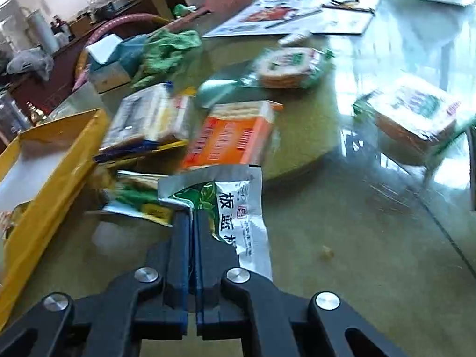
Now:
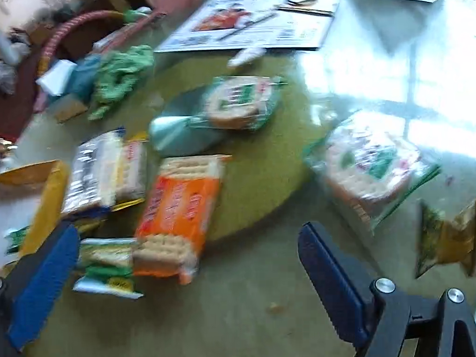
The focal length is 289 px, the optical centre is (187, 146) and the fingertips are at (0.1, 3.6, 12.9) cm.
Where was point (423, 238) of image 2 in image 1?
out of view
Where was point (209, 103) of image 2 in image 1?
[259, 66]
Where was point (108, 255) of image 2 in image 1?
[148, 180]
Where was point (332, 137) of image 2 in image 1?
[380, 90]
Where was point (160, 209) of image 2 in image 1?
[208, 144]
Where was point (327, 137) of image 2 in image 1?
[374, 91]
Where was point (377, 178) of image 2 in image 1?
[426, 117]
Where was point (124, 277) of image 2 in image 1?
[161, 205]
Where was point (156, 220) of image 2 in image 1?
[204, 152]
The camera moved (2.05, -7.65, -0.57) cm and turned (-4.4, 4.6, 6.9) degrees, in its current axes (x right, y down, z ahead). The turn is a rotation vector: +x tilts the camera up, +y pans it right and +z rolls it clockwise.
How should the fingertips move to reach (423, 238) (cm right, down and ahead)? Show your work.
Match in image 1: out of view, so can't triangulate
Depth by eye ≈ 13.0 cm
Right of the camera ≈ 14.9 cm
Down from the camera ≈ 5.8 cm
Offset = (right, down, depth) - fingertips = (14.9, 5.8, 13.0) - (0.1, 3.6, 12.9) = (14.8, 2.2, 0.1) cm
Between the fingers? no
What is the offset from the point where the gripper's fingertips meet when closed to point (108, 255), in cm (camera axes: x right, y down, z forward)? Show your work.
Match in image 1: (148, 180)
Lens distortion: too large to triangulate
Depth by eye ≈ 22.0 cm
Right of the camera ≈ -6.5 cm
Down from the camera ≈ 9.0 cm
Offset = (right, down, depth) - fingertips = (-6.5, 9.0, 22.0) - (0.1, 3.6, 12.9) = (-6.6, 5.4, 9.1) cm
Between the fingers? no
